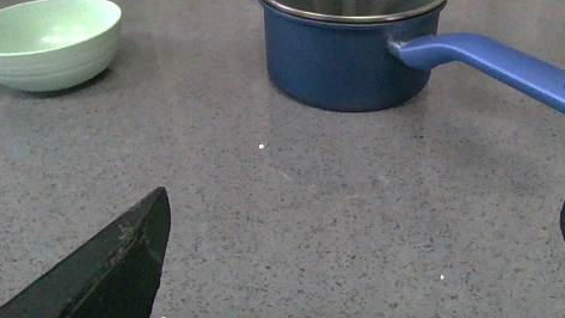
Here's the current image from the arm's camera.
The Euclidean distance from the gripper fingertips to the green bowl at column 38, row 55 is 378 millimetres.
